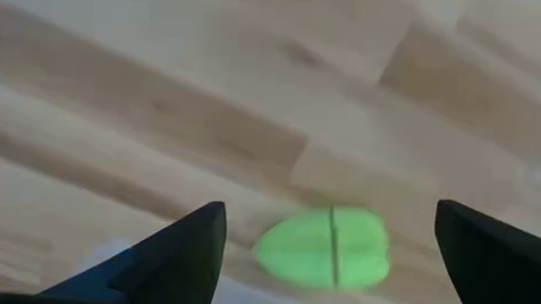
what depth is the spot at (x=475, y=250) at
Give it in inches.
3.2 in
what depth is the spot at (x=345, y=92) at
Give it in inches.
7.9 in
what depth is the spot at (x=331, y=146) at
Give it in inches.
8.4 in
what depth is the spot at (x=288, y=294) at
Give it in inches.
10.2 in
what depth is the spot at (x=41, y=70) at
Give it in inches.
8.0 in
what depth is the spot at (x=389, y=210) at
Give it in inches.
9.0 in
